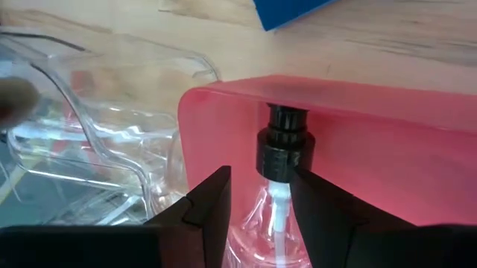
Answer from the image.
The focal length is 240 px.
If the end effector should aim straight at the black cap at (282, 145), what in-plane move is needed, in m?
0.009 meters right, then 0.014 meters up.
